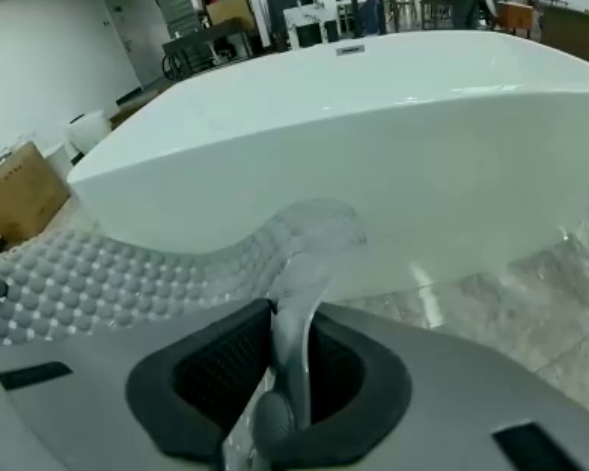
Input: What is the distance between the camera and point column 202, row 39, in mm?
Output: About 1864 mm from the camera.
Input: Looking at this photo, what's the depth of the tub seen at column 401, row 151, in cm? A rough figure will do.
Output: 28 cm.
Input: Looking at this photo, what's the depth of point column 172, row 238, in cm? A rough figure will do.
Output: Approximately 43 cm.
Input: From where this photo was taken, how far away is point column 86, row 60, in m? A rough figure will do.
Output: I'd estimate 1.96 m.
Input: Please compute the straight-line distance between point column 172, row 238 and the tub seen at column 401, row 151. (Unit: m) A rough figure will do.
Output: Around 0.44 m.
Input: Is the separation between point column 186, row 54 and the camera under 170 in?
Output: yes
